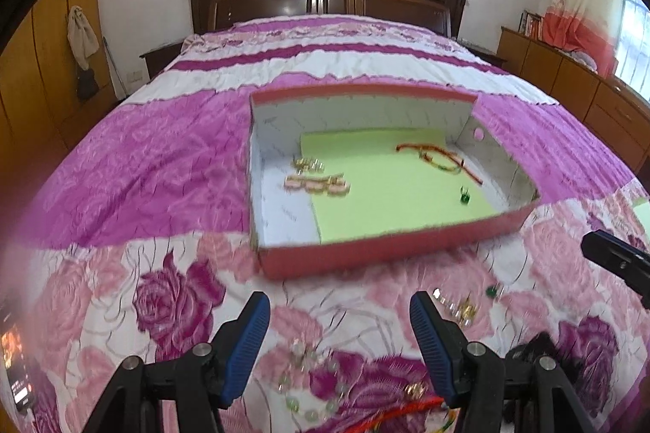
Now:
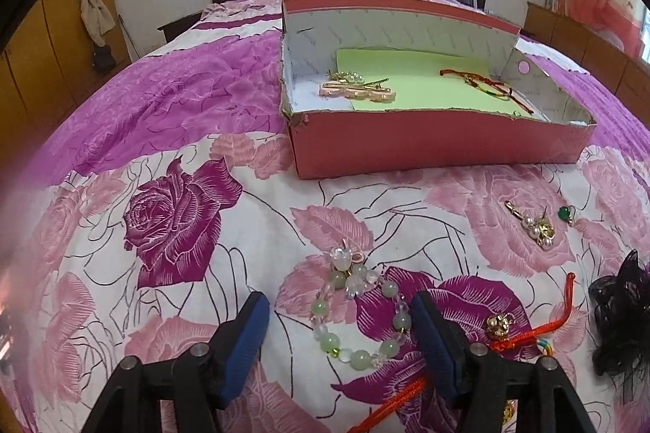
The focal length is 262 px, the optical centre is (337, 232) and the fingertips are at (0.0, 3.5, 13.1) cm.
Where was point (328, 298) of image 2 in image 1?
[290, 373]
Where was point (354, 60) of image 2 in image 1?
[316, 145]
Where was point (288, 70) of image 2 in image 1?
[256, 160]
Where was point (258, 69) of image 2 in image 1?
[231, 148]
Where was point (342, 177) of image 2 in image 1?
[300, 278]
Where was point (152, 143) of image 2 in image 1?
[143, 227]
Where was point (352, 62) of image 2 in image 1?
[314, 147]
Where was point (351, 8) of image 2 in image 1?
[313, 97]
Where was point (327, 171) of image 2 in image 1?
[289, 276]
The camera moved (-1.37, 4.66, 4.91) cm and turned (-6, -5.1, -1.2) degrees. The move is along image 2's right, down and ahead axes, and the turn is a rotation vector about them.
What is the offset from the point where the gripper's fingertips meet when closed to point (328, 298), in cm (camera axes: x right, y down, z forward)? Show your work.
Same point in image 1: (290, 373)
Lens distortion: too large to triangulate
Depth ≈ 10.9 cm
Right of the camera = (x - centre x) · depth / focal length = (328 - 337) · 10.9 / 262 = -0.4 cm
Down from the camera = (y - centre y) · depth / focal length = (298 - 232) · 10.9 / 262 = 2.7 cm
Offset = (right, down, depth) - fingertips = (-0.4, 2.7, 10.9) - (0.0, 3.5, 13.1) = (-0.4, -0.8, -2.2) cm
If I closed now, would that point be between the fingertips? maybe
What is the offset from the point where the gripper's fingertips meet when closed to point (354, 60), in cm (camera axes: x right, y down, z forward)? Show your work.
Same point in image 1: (316, 145)
Lens distortion: too large to triangulate
Depth ≈ 22.5 cm
Right of the camera ≈ 1.8 cm
Down from the camera ≈ -17.5 cm
Offset = (right, down, depth) - fingertips = (1.8, -17.5, 22.5) - (0.0, 3.5, 13.1) = (1.8, -21.0, 9.4) cm
If I closed now, would that point be between the fingertips? no
